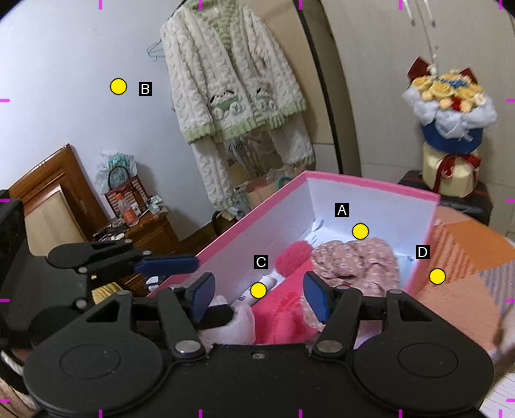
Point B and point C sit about 55.0 inches from each other.
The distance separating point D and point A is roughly 5.4 inches.
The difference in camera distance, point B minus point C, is 28.5 inches.
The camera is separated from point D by 9.9 inches.
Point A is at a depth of 13.2 inches.
